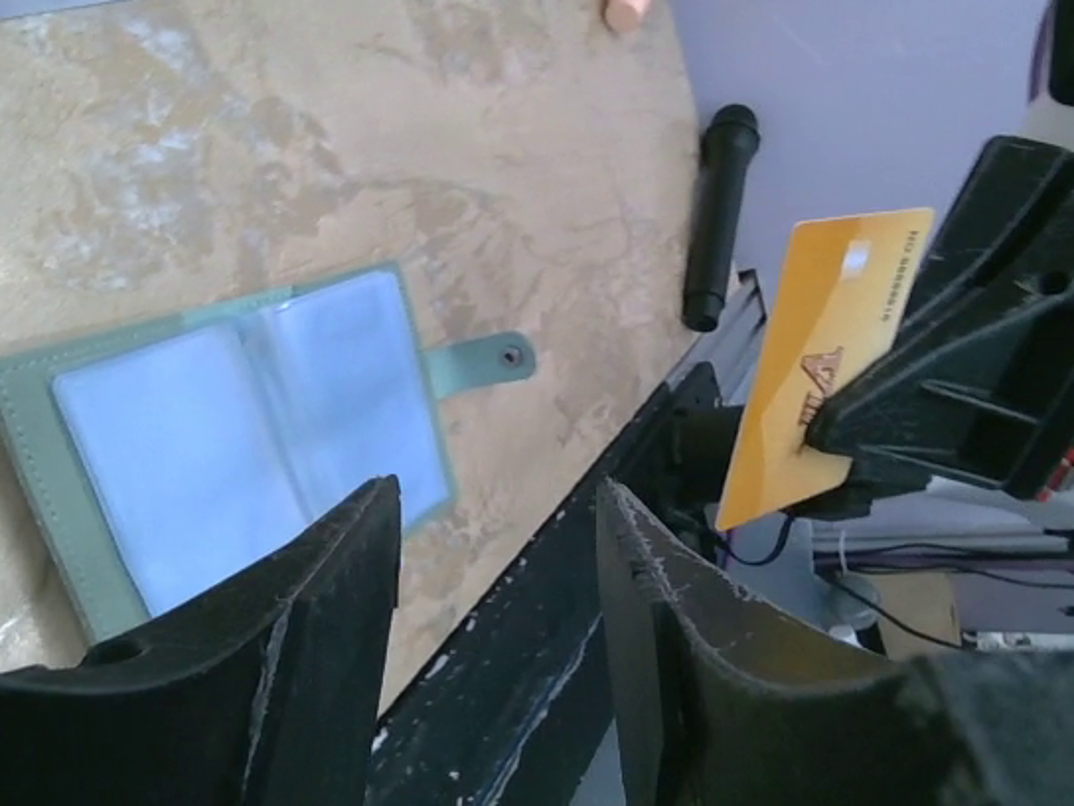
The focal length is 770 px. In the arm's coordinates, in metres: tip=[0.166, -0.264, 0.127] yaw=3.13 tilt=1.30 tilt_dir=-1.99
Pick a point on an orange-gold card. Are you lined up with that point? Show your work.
Orange-gold card: pixel (851, 265)
Where the gripper would land if lowered vertically: (184, 515)
Offset right in the image ≈ 0.063 m
Offset up in the image ≈ 0.056 m
Image right, in the arm's axes = (cos(yaw), sin(yaw)) = (cos(3.13), sin(3.13)) = (-1.000, 0.012)
Image up, in the arm's axes = (-sin(yaw), cos(yaw)) = (-0.012, -1.000)
Move = offset right × image right + offset up × image up = 0.063 × (-1.000, 0.012) + 0.056 × (-0.012, -1.000) = (-0.064, -0.055) m
Target = tip + move = (0.166, -0.264) + (-0.064, -0.055) = (0.102, -0.319) m
Distance to move = √((-0.064)² + (-0.055)²) = 0.084 m
Lined up (within 0.02 m)? 0.084 ≥ 0.02, so no
